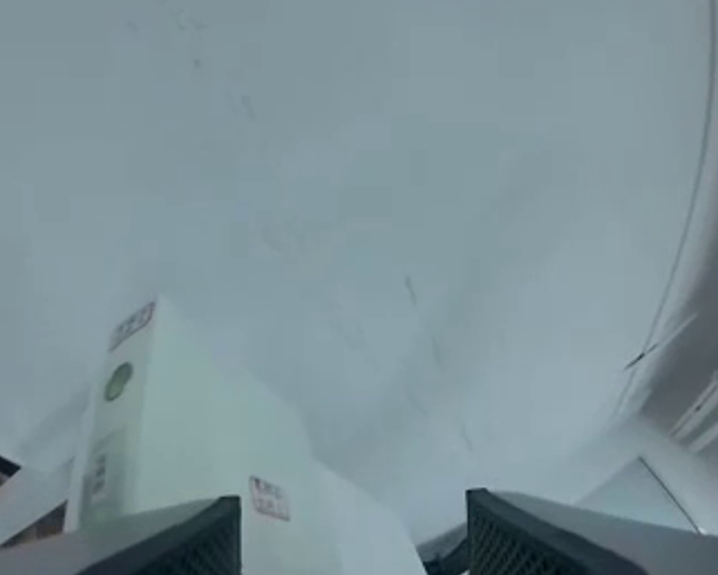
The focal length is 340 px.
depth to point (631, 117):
62.4 cm
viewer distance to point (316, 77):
42.1 cm
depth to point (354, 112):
46.4 cm
